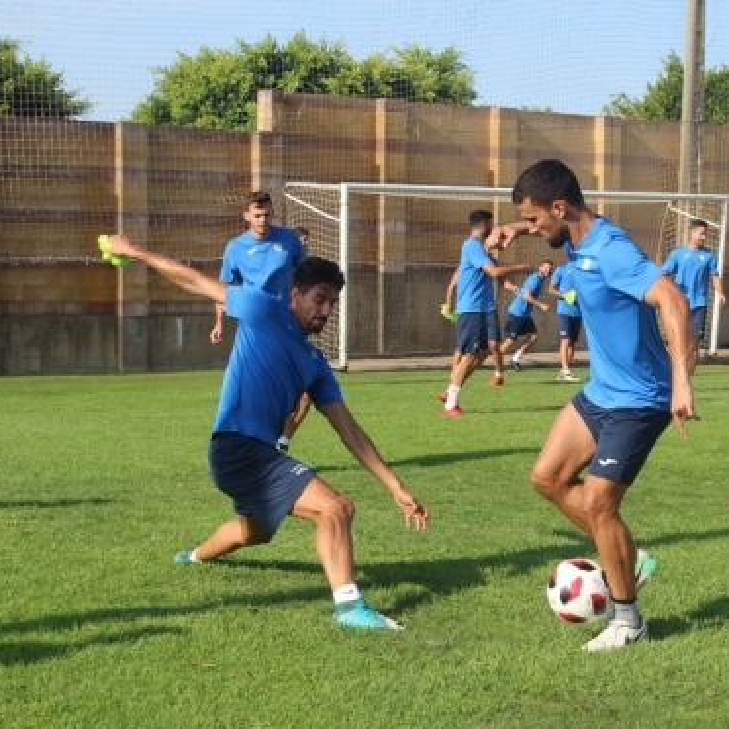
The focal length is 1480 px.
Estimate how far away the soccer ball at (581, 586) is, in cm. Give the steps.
Endpoints: (578, 557), (578, 623)
Real size ≈ 28.8 cm
Size in the image = 623 − 557 = 66 px
Distance from the camera = focal length × real size / size in the image = 1480 × 28.8 / 66 = 645.8 cm
